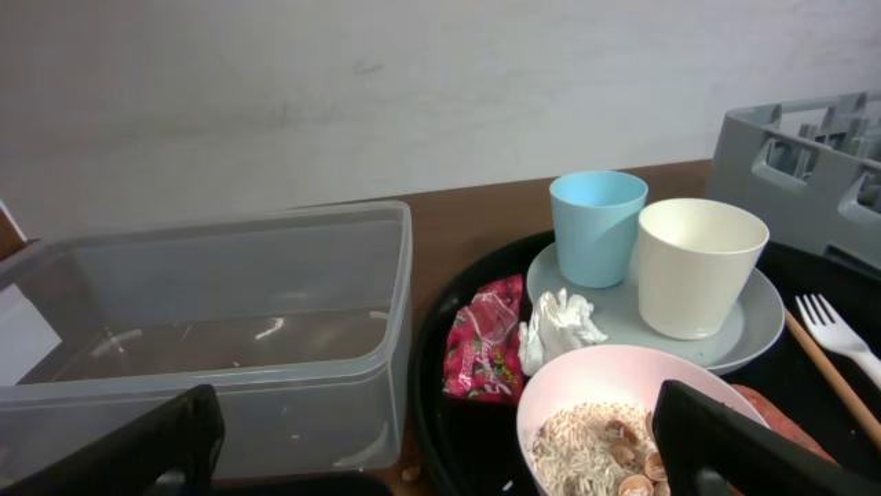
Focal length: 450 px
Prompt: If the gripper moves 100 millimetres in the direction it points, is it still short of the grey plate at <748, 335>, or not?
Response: Yes.

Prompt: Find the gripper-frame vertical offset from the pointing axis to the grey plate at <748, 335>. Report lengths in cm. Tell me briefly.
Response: Go 12.7 centimetres down.

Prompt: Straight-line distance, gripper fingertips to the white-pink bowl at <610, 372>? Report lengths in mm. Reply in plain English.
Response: Straight-line range from the fingertips to the white-pink bowl at <610, 372>: 199 millimetres.

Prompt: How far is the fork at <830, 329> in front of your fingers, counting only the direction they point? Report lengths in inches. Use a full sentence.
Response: Looking down the gripper's axis, the fingertips are behind the fork at <830, 329> by 7.3 inches.

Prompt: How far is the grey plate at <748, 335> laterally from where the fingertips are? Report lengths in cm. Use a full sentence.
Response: The left/right gap between the gripper fingers and the grey plate at <748, 335> measures 22.5 centimetres right.

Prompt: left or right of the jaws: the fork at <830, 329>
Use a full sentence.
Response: Aligning the TCP with the fork at <830, 329> requires a shift to the right.

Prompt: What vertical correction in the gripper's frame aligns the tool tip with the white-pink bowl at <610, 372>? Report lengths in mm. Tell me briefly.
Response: Go 109 millimetres down.

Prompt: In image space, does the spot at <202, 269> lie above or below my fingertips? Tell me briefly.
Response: The spot at <202, 269> appears above the fingertips in the photo.

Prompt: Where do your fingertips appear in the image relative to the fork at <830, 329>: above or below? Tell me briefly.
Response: In the image, the fingertips are below the fork at <830, 329>.

